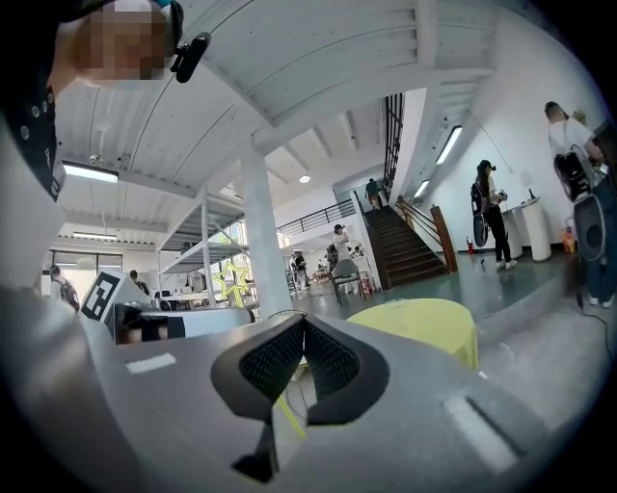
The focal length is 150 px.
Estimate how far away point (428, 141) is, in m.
2.049
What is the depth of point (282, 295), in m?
1.346
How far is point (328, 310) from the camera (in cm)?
234.9
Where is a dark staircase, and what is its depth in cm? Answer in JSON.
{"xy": [400, 246], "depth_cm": 336.6}
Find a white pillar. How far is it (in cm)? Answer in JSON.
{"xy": [262, 242], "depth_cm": 133.5}
